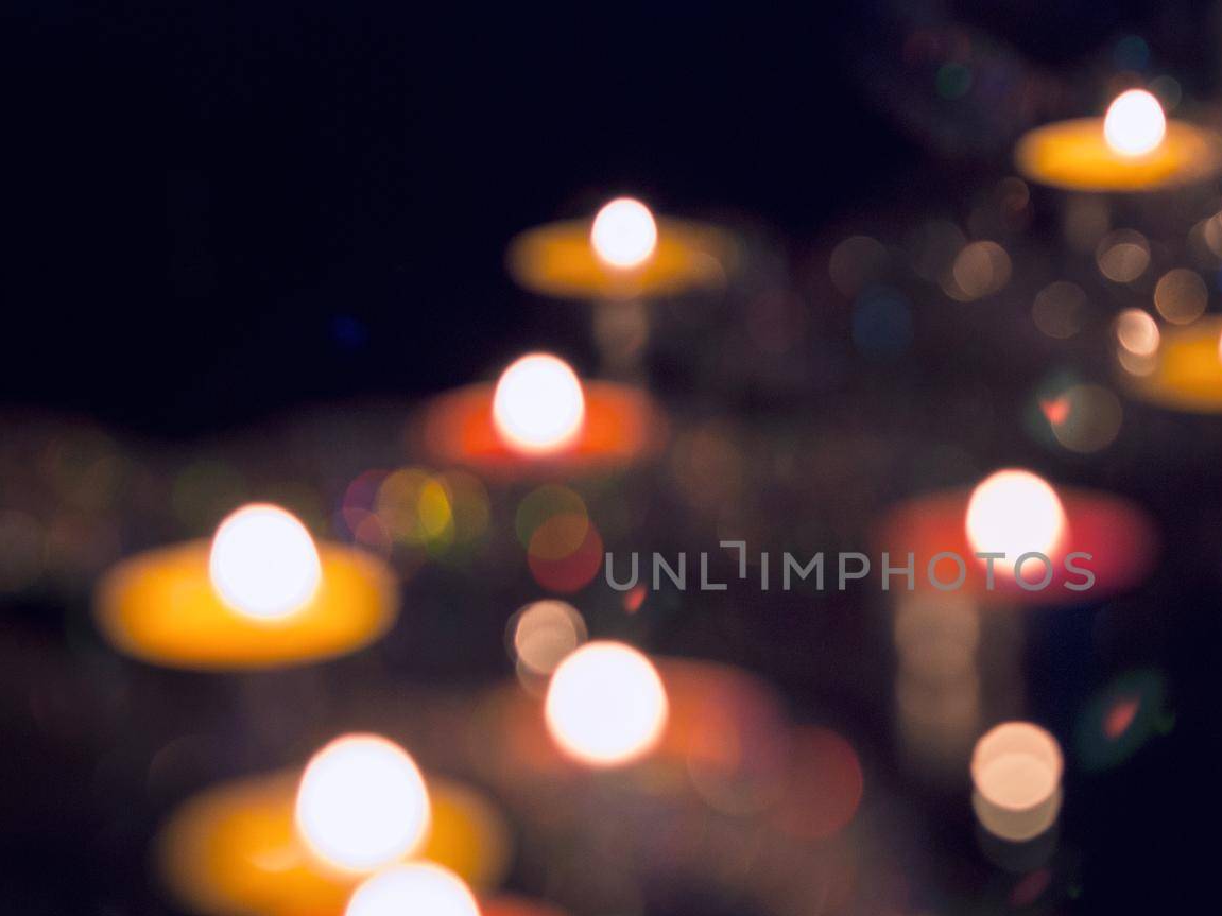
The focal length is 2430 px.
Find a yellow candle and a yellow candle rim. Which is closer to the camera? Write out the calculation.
Yellow candle: at (247, 597), depth ≈ 57.7 cm
Yellow candle rim: at (281, 874), depth ≈ 50.6 cm
Comparison: 50.6 < 57.7
Answer: yellow candle rim
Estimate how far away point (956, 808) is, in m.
0.597
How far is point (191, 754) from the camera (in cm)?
61.9
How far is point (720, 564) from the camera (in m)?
0.722
